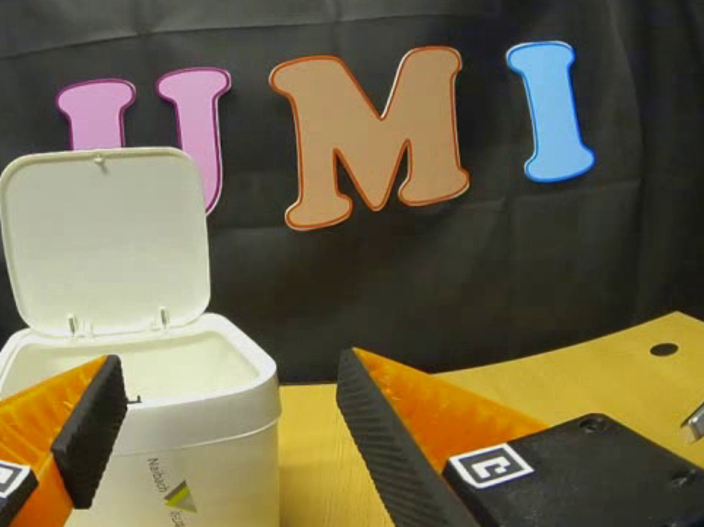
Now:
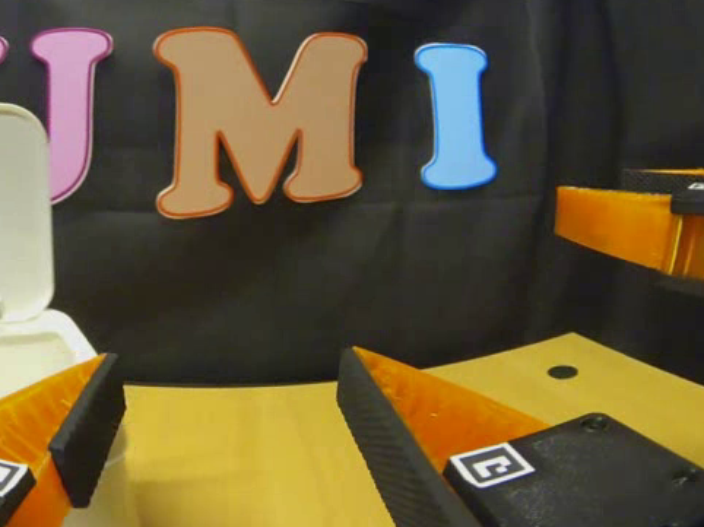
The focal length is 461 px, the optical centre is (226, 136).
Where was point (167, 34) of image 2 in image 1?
[279, 66]
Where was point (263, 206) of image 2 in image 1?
[381, 212]
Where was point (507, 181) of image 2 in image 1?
[606, 168]
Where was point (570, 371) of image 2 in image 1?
[671, 348]
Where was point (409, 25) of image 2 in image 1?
[497, 29]
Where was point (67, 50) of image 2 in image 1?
[191, 89]
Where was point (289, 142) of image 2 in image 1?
[400, 152]
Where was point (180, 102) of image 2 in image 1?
[297, 126]
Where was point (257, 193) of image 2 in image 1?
[374, 201]
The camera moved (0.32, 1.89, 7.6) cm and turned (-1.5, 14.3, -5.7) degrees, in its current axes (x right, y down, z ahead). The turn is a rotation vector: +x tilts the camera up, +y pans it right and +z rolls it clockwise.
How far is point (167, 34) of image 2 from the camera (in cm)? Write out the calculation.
Same point in image 1: (279, 66)
Lens distortion: too large to triangulate
Depth: about 65.8 cm
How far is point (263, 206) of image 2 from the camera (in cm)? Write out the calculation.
Same point in image 1: (381, 212)
Lens distortion: too large to triangulate
Depth: about 67.1 cm
